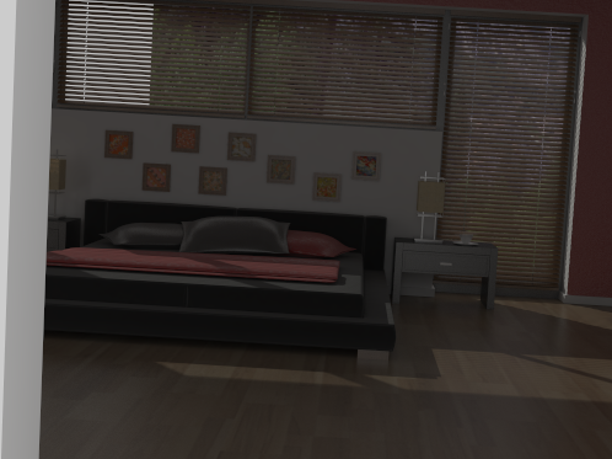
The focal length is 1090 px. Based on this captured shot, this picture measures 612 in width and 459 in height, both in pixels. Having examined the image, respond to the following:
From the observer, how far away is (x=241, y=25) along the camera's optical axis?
813 centimetres

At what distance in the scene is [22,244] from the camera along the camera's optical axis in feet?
5.56

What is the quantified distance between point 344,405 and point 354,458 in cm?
75

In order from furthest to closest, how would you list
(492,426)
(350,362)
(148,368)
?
1. (350,362)
2. (148,368)
3. (492,426)

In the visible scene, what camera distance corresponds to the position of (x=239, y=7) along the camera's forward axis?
8.09 m

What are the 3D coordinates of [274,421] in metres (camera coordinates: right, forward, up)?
(-0.12, 4.22, -0.74)

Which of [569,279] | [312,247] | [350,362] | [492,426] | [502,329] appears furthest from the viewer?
[569,279]

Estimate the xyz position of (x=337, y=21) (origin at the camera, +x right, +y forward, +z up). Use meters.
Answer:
(0.23, 8.09, 1.54)

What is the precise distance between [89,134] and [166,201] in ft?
2.41

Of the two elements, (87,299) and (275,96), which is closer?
(87,299)

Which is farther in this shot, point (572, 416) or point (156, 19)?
point (156, 19)

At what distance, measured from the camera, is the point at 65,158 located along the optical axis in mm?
7845

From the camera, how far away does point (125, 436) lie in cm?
391

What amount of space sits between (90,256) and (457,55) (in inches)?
133

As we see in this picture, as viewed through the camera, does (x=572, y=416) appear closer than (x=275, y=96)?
Yes

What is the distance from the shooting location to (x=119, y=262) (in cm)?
606

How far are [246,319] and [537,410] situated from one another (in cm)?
160

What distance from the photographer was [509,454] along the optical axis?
3.93 m

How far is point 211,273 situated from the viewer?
5973 mm

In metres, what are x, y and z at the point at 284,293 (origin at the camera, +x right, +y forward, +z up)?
(-0.11, 5.66, -0.33)

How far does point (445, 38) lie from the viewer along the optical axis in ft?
26.5

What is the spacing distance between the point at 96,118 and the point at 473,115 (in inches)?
109

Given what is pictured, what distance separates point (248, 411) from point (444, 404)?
870 mm
